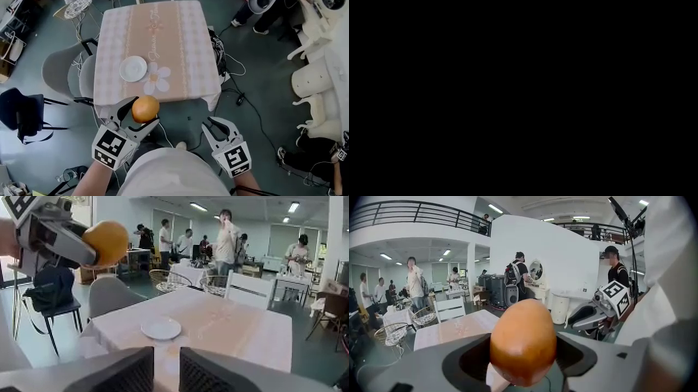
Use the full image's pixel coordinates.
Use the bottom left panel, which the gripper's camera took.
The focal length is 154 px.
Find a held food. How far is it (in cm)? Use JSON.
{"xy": [107, 242], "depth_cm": 20.7}
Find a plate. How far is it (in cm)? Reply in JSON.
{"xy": [161, 328], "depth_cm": 58.5}
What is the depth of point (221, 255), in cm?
216.0
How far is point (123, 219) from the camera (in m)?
4.84
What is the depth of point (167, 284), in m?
2.08
